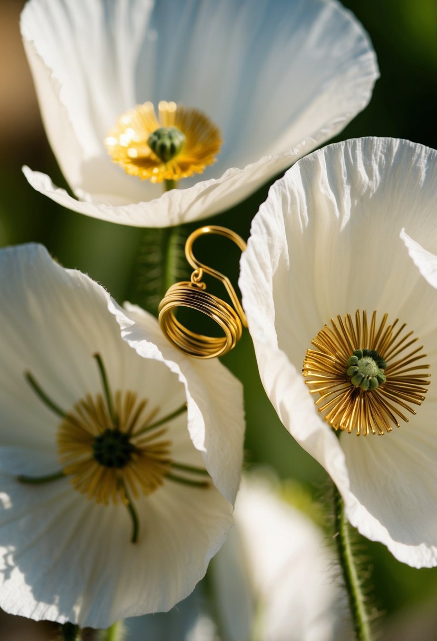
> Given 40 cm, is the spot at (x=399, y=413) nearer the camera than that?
Yes
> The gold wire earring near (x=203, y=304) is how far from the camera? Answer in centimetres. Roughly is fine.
I'd estimate 23 cm.
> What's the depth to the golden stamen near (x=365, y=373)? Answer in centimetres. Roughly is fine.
23 cm.
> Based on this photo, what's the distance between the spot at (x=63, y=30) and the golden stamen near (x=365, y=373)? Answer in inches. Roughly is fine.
approx 4 in
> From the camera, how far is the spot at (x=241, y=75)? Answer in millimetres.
The spot at (x=241, y=75) sits about 291 mm away.
